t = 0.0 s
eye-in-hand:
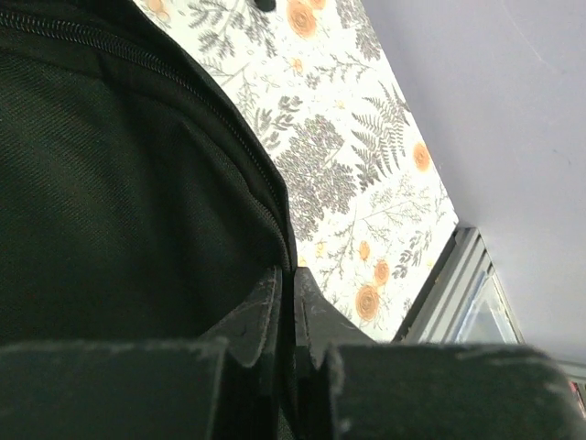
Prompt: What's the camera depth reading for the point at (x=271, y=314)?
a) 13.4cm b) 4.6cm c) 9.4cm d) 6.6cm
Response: c

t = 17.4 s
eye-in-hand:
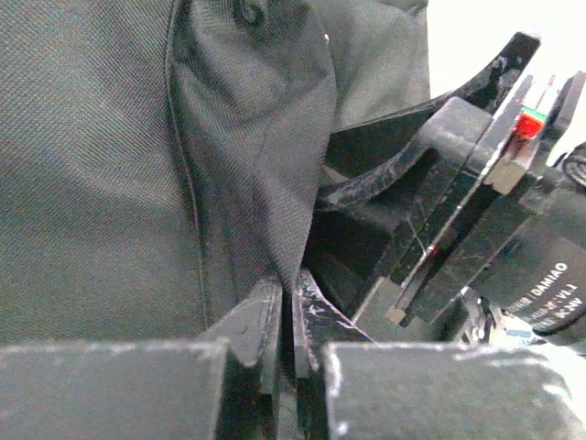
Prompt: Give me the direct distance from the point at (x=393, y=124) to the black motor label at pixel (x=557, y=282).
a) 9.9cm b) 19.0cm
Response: a

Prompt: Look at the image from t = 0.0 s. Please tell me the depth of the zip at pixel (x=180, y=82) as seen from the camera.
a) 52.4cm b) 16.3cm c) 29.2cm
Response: b

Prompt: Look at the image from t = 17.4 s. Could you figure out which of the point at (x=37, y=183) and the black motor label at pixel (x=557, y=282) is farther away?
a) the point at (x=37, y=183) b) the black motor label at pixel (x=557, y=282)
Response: a

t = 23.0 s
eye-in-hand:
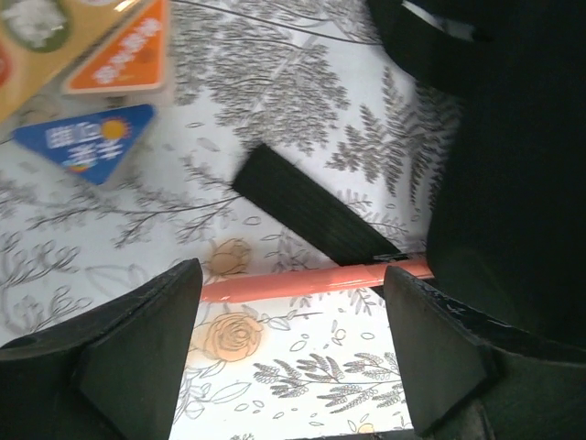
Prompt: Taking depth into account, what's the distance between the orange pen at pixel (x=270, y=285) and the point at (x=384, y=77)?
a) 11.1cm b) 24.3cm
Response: a

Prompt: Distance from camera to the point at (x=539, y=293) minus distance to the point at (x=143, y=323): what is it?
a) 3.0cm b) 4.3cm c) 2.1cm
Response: b

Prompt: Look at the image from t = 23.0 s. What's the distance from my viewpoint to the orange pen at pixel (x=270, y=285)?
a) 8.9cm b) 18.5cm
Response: b

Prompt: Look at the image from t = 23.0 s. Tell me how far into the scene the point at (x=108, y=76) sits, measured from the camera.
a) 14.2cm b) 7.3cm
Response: a

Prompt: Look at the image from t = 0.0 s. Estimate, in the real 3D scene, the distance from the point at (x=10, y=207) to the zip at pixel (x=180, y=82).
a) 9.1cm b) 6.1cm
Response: a

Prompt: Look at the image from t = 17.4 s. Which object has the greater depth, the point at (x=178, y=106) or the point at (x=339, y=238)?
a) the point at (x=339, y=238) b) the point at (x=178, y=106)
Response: b

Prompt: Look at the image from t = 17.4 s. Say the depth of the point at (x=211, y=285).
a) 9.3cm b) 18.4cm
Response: b

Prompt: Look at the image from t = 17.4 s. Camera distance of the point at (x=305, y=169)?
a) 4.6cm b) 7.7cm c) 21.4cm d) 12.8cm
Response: d

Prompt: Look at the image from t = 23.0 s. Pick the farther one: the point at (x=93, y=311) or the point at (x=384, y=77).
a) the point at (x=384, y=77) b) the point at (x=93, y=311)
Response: a

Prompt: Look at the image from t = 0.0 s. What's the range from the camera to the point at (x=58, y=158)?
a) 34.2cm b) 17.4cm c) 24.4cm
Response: b

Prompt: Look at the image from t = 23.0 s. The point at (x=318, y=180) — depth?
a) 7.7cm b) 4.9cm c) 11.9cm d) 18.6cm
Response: d

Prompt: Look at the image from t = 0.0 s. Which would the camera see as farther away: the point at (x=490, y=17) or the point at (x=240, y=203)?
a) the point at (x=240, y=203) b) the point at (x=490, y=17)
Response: b

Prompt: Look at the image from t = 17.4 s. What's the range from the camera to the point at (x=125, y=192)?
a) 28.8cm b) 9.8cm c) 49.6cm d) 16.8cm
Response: d

